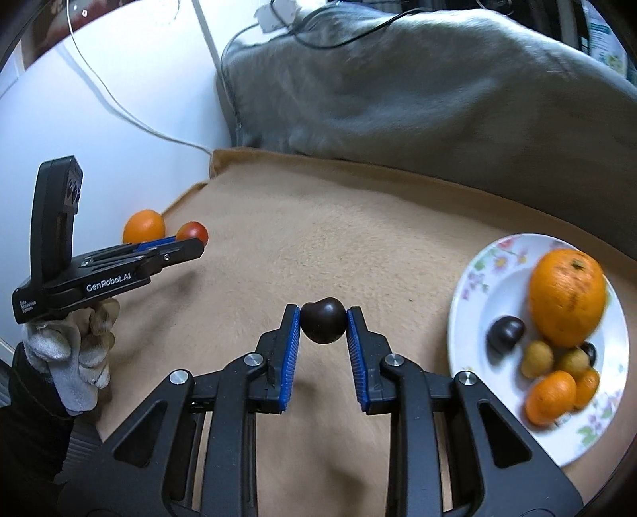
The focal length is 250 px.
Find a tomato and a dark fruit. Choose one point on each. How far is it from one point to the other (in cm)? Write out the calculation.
Tomato: pixel (193, 228), depth ≈ 20.2 cm
Dark fruit: pixel (323, 318), depth ≈ 11.2 cm
Offset in the image plane ≈ 12.8 cm
Depth offset = 20.2 - 11.2 = 9.0 cm
Distance = sqrt(offset in the image plane^2 + depth offset^2) = sqrt(12.8^2 + 9.0^2) = 15.6 cm
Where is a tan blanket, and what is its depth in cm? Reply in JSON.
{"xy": [299, 230], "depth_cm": 25.3}
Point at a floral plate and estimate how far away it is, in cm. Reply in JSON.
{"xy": [492, 288], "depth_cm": 14.5}
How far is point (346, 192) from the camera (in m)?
0.28
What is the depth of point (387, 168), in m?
0.26
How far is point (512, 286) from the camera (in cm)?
14.5
